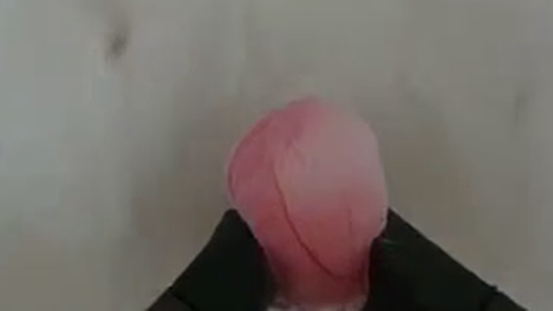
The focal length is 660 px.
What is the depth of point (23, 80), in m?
0.112
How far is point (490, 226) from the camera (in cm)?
11.4
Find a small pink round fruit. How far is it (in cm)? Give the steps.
Pixel: (308, 198)
Edge pixels: (232, 206), (387, 206)
Size in the image = 387 − 232 = 155 px
Physical size ≈ 2.3 cm
Distance = focal length × physical size ÷ size in the image = 660 × 2.3 ÷ 155 = 9.8 cm
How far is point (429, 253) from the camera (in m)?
0.085
